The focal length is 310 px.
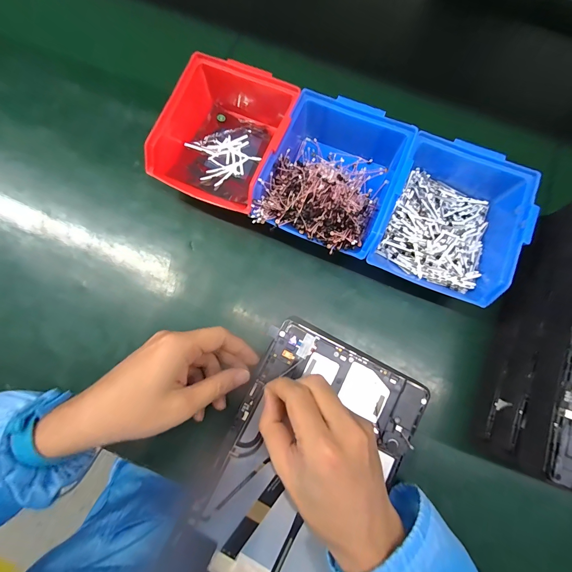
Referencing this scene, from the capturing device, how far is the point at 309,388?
237 millimetres

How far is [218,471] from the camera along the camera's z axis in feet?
0.902

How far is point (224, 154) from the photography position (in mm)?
348

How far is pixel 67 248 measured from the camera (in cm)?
33.8

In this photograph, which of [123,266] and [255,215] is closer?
[255,215]

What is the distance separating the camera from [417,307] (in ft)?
1.097

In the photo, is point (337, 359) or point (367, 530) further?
point (337, 359)

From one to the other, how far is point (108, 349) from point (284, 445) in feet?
0.687

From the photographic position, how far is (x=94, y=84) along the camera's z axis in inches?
15.21

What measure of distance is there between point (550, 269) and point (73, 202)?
498mm

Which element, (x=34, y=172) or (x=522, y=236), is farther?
(x=34, y=172)

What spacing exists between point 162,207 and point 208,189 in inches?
2.40

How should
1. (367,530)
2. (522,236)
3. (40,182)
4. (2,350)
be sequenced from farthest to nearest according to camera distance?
(40,182) → (2,350) → (522,236) → (367,530)

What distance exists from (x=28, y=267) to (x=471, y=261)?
1.555 feet

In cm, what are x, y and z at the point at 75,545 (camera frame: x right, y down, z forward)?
(-22.6, 27.9, 32.8)

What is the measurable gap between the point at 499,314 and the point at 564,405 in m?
0.113

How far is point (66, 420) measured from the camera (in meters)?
0.225

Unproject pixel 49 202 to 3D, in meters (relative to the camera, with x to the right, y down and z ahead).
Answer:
(-0.269, -0.095, 0.348)

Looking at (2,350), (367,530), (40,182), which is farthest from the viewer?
(40,182)

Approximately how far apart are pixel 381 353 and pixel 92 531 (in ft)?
1.222

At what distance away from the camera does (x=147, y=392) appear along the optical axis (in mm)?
233

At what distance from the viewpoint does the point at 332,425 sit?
21.4cm

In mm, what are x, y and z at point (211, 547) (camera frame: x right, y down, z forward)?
(-64, 225, 263)
